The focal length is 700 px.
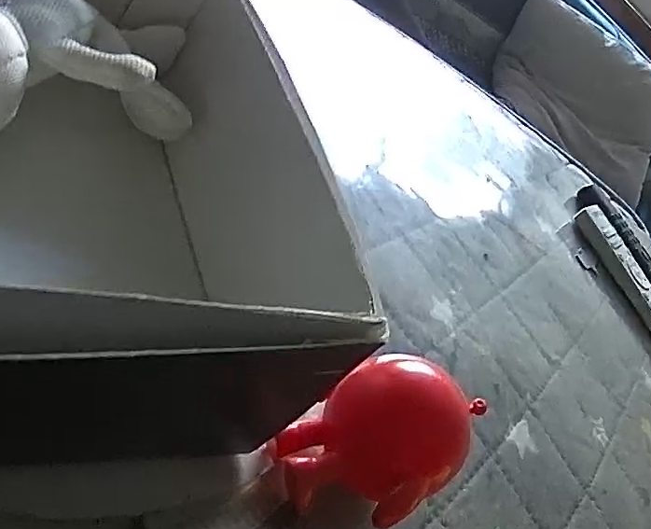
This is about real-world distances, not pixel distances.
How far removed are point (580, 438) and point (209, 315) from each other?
11.03 inches

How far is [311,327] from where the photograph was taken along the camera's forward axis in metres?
0.160

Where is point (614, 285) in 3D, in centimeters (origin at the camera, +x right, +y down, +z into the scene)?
(23.7, 1.0, 53.9)

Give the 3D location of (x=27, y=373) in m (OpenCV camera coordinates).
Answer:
(-0.055, 0.018, 0.118)

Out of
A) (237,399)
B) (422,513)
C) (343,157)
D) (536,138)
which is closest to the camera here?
(237,399)

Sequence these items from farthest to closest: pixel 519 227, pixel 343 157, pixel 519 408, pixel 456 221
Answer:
pixel 519 227
pixel 456 221
pixel 343 157
pixel 519 408

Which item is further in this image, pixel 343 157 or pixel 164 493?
pixel 343 157

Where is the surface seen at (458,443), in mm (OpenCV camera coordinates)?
(42, 56, 212)

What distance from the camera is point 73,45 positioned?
20.7 cm

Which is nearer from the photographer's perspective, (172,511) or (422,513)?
(172,511)

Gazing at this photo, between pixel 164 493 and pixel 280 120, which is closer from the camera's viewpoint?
pixel 164 493

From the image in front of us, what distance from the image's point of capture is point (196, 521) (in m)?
0.188

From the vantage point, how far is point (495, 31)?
1870 mm

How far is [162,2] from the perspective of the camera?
10.69 inches

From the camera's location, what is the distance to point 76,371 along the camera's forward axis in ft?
0.406

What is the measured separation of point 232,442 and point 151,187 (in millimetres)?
112

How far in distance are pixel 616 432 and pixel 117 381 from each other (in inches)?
13.47

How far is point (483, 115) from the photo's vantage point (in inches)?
22.80

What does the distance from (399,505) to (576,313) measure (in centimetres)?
28.8

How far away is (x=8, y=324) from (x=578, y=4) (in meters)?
2.102

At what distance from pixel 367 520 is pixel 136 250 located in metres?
0.123

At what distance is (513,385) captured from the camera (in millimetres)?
341

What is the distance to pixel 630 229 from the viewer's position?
612mm
